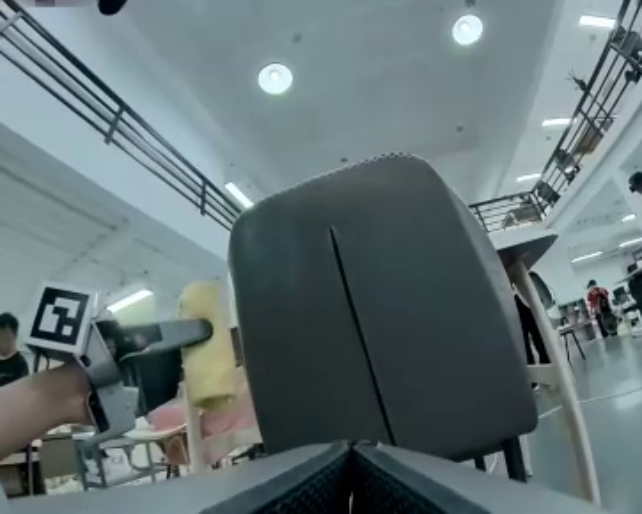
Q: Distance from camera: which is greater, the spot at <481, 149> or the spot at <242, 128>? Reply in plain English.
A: Looks like the spot at <481, 149>.
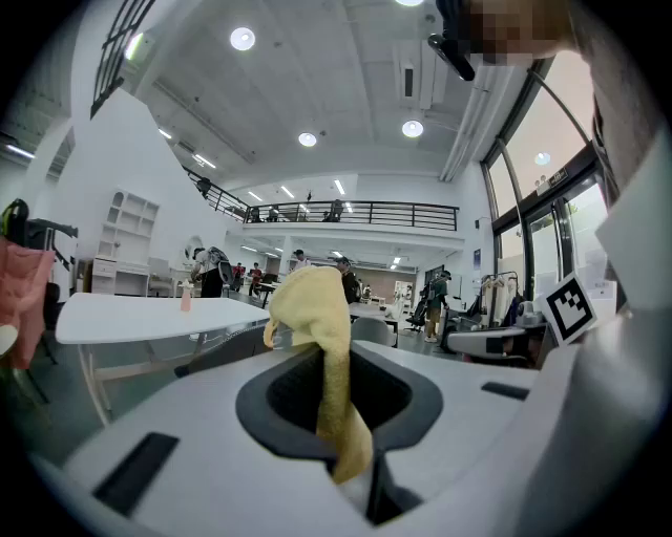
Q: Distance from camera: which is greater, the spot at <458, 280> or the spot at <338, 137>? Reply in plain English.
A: Looks like the spot at <338, 137>.
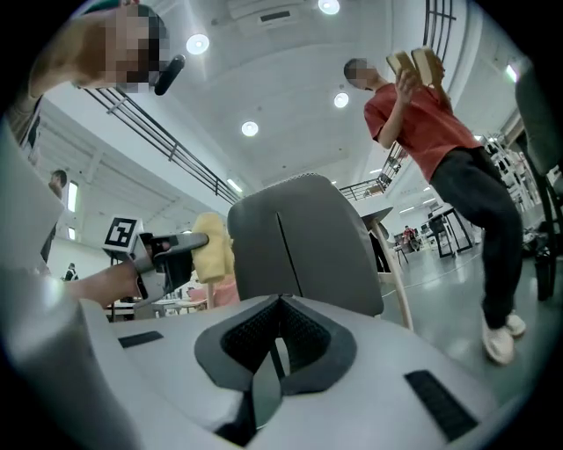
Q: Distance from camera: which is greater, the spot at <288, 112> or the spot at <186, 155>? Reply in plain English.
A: Looks like the spot at <288, 112>.
